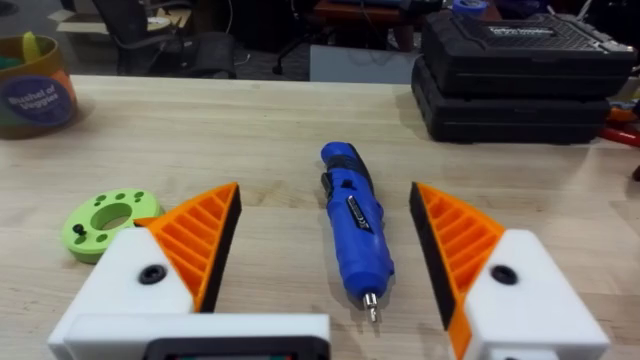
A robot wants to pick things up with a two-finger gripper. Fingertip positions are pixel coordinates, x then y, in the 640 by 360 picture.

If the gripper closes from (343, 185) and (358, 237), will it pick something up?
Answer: No

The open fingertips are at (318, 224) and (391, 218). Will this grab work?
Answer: Yes

